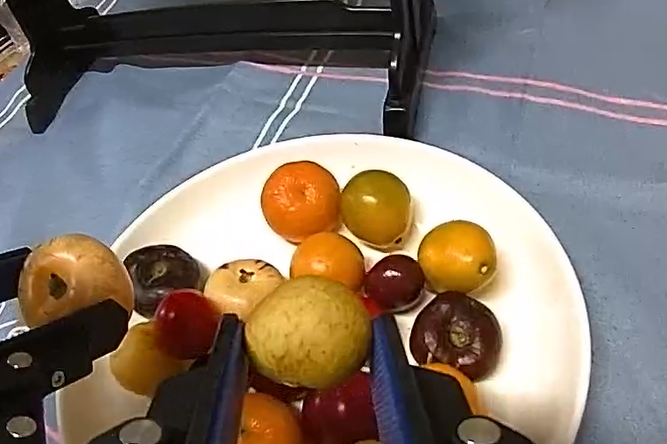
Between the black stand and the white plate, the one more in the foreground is the white plate.
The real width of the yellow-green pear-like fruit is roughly 2.7 centimeters.
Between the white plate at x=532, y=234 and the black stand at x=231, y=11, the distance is 28.1 centimeters.
